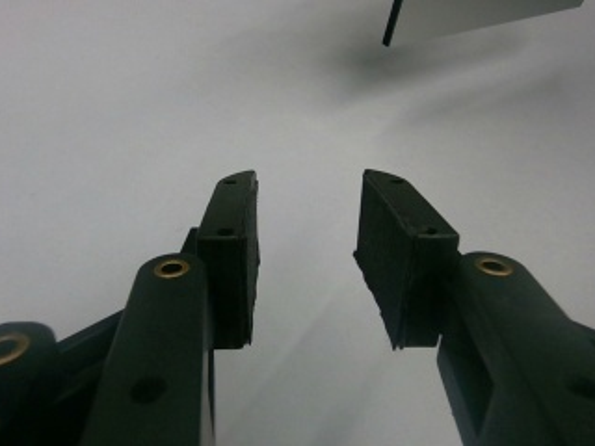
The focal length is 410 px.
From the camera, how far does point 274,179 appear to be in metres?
0.190

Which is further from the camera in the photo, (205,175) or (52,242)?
(205,175)

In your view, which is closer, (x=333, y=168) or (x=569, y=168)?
(x=333, y=168)

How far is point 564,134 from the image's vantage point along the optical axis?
0.247 m

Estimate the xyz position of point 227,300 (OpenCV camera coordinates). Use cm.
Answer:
(-1.4, 1.6, 8.3)

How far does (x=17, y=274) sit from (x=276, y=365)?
9.8 centimetres

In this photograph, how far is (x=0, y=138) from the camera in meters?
0.180

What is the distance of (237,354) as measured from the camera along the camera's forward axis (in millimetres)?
136

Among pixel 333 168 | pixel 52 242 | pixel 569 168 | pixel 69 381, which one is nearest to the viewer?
pixel 69 381

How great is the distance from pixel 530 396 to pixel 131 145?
185mm

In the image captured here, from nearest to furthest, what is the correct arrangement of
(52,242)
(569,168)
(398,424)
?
1. (398,424)
2. (52,242)
3. (569,168)

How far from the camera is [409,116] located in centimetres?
23.6

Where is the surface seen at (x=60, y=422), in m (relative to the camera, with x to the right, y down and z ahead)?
(-0.035, 0.030, 0.058)

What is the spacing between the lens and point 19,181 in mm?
167

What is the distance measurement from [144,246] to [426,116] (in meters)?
0.174

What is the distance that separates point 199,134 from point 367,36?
0.158m

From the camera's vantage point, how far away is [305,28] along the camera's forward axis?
28.3cm

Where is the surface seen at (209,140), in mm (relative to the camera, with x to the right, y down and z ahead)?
(-44, -41, 199)

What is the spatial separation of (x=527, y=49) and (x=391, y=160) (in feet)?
0.623

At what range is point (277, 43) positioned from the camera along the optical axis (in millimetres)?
265

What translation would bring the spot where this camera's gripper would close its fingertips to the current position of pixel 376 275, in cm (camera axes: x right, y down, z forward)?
(1.8, 1.7, -1.0)

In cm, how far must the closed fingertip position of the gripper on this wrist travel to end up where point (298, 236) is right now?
6.4

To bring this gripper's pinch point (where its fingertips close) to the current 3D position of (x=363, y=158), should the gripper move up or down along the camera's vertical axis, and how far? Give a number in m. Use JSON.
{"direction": "up", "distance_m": 0.028}

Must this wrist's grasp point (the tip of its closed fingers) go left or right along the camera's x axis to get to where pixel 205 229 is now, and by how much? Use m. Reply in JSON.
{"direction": "left", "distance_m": 0.020}

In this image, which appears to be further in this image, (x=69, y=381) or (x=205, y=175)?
(x=205, y=175)

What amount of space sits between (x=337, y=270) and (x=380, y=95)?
0.130m

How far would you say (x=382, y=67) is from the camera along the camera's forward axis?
0.868 ft
